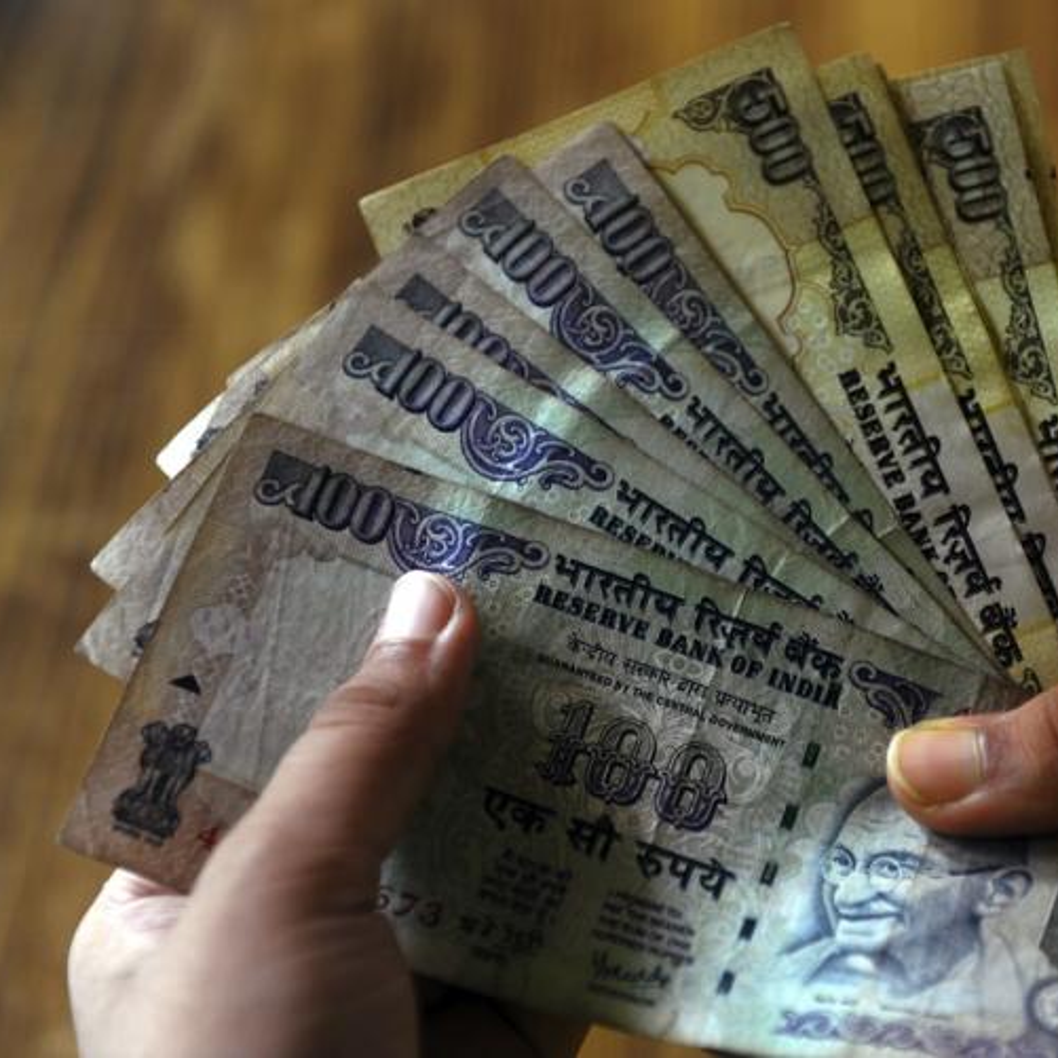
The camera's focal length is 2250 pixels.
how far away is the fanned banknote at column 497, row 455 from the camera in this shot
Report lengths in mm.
348 millimetres
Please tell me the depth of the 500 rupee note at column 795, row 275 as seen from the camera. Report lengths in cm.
36.3 centimetres
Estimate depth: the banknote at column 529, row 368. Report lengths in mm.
353 millimetres
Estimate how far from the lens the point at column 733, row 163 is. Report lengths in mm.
369 millimetres
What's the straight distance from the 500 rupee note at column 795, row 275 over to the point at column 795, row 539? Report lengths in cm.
4.7 centimetres
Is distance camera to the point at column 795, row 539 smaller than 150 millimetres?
No
